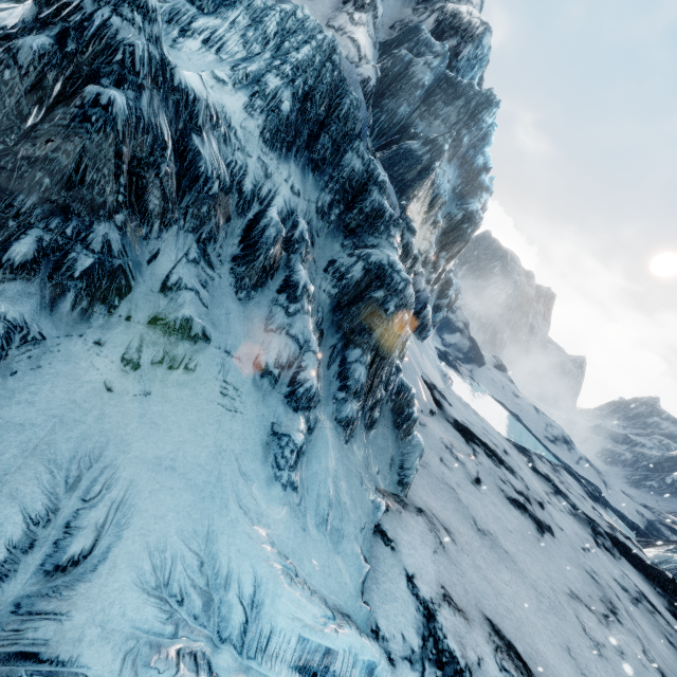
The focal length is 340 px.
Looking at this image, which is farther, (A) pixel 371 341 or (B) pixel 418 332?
(B) pixel 418 332

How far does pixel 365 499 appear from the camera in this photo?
5086mm

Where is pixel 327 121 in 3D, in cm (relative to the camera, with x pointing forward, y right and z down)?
(570, -19, -366)

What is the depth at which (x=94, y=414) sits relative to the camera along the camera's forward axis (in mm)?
2520

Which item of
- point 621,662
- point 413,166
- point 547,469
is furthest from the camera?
point 547,469

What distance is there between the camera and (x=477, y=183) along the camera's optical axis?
21891 millimetres

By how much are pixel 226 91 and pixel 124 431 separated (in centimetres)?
442

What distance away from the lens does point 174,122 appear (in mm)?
3193

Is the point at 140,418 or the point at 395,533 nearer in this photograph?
the point at 140,418

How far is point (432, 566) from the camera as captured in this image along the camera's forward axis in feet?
16.9

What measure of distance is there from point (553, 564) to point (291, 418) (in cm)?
1021

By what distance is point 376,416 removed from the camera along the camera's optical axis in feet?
20.1

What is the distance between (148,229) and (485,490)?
1068 centimetres

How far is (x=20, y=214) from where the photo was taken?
241cm

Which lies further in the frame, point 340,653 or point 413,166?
point 413,166

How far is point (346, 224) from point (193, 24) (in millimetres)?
3388

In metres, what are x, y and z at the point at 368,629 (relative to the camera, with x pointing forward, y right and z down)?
(3.71, 0.33, 3.19)

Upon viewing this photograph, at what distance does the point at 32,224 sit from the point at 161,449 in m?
1.90

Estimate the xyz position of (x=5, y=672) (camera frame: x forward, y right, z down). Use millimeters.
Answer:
(1564, -1538, 1542)

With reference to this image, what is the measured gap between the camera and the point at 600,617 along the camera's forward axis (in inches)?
337

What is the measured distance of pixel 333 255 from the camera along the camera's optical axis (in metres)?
5.73

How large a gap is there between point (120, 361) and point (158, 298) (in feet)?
2.26

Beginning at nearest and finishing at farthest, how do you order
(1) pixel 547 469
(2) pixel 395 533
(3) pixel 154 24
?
(3) pixel 154 24
(2) pixel 395 533
(1) pixel 547 469
